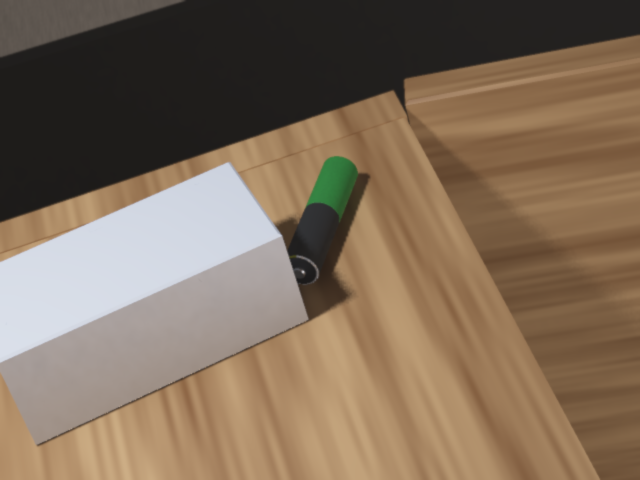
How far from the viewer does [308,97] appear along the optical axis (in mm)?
1491

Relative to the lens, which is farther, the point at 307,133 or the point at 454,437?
the point at 307,133

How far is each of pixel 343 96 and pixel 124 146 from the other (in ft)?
0.658

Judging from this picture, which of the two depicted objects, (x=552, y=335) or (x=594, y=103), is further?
(x=552, y=335)

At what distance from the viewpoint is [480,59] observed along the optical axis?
150.2cm

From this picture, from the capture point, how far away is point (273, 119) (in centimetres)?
149.8

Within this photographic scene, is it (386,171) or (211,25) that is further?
(211,25)

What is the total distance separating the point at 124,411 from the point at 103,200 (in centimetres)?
9.4

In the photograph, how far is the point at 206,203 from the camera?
0.441 meters

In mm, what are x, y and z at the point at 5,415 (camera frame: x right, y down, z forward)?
(-83, 46, 442)

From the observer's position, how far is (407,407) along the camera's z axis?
0.410 meters

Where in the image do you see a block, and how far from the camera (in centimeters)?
(141, 300), 41.8 centimeters

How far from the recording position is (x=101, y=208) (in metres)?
0.504

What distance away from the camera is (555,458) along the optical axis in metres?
0.386

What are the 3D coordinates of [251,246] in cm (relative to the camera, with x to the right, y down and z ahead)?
(-1.7, 0.2, 42.3)

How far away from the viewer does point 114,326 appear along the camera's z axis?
1.375 feet

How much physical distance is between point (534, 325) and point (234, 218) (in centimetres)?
16.8

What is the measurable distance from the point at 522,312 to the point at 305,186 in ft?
0.367
